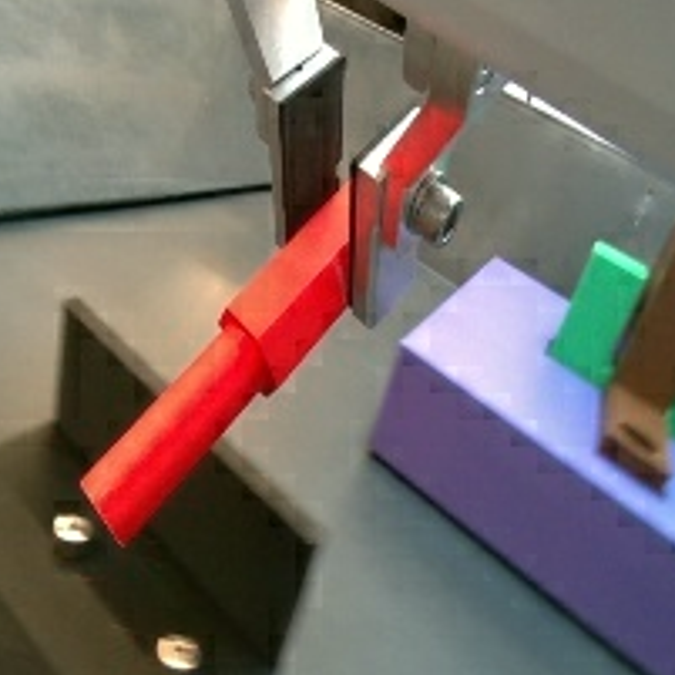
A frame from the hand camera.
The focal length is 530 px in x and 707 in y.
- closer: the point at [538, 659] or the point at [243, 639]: The point at [243, 639]
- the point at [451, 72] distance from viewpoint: 11.1 cm
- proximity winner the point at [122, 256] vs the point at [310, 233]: The point at [310, 233]
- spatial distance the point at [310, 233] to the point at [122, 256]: 24.3 cm
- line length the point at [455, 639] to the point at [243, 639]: 9.3 cm
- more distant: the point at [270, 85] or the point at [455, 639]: The point at [455, 639]
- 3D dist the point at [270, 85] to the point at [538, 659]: 20.7 cm
